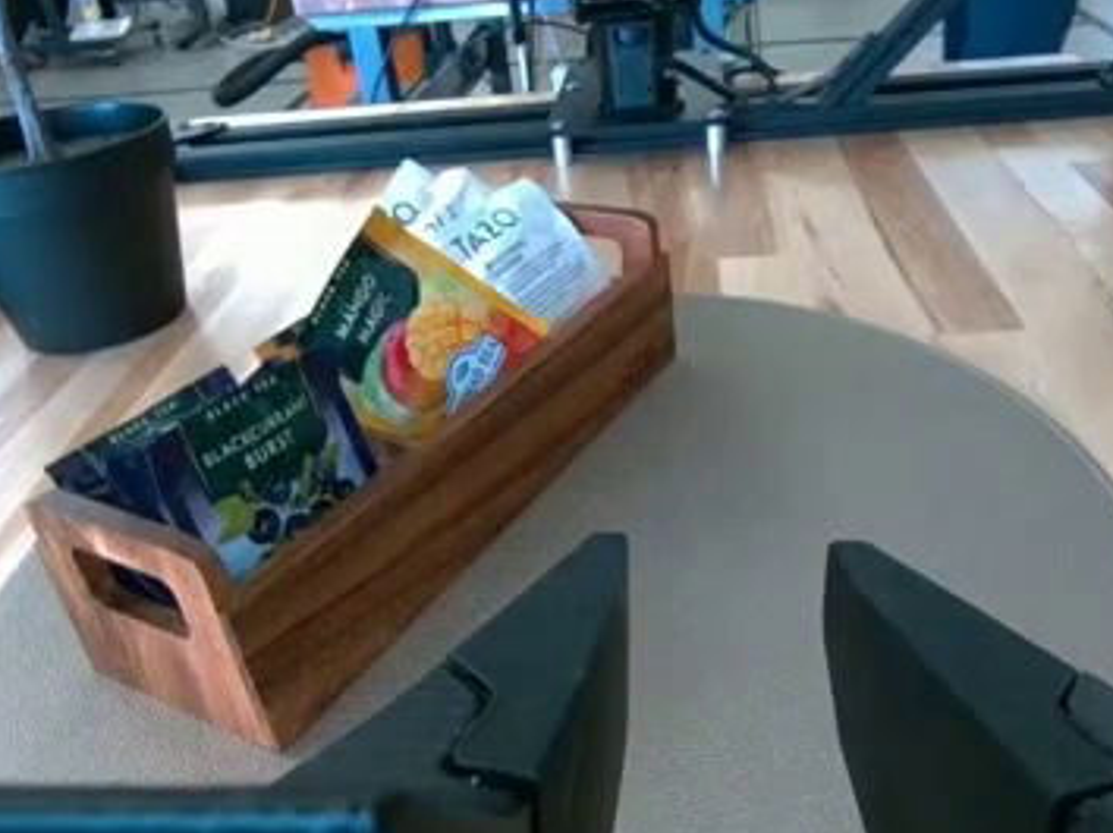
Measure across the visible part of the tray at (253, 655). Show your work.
True size ~ 24.6 cm
Edge pixels: (93, 659), (675, 341)
Size in the image = sqrt((675 - 93)**2 + (659 - 341)**2) = 663 px
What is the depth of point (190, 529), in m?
0.284
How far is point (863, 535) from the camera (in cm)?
32.9
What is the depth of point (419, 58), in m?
2.237
